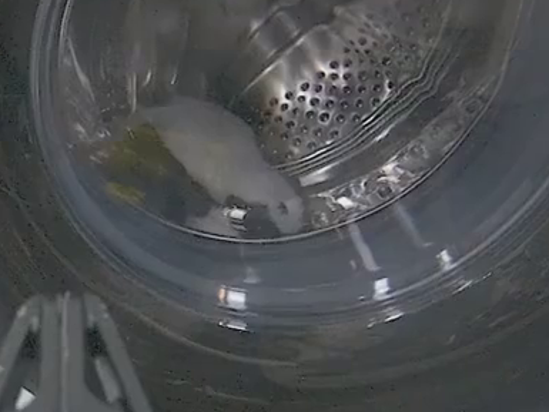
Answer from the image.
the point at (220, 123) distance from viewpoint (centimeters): 44.9
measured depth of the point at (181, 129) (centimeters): 44.5
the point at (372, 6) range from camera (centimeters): 42.7
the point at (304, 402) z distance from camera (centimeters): 44.6
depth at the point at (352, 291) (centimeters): 47.5
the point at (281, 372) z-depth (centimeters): 44.2
